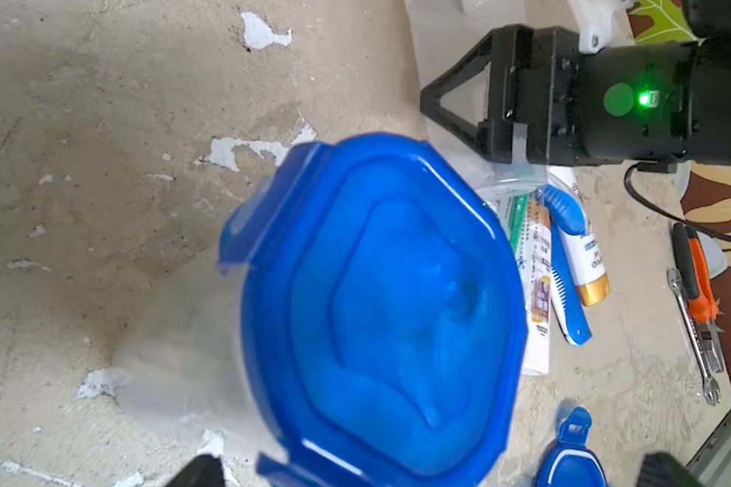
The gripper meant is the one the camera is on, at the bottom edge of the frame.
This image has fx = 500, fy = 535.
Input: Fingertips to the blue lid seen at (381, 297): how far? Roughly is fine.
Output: 4 centimetres
